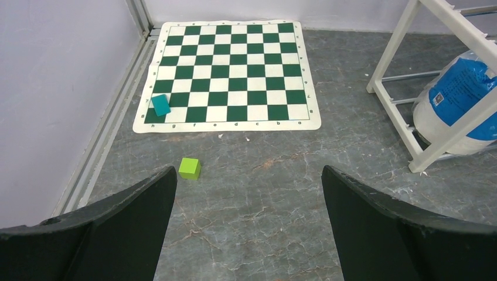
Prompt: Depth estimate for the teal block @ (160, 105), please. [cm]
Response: 45.5

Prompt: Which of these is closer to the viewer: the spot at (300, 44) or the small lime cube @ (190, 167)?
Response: small lime cube @ (190, 167)

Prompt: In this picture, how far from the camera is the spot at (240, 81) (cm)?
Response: 50.7

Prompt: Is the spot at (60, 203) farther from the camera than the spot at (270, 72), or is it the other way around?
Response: spot at (270, 72)

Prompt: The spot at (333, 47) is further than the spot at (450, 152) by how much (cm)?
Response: 19.1

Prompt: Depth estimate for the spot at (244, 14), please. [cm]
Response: 61.7

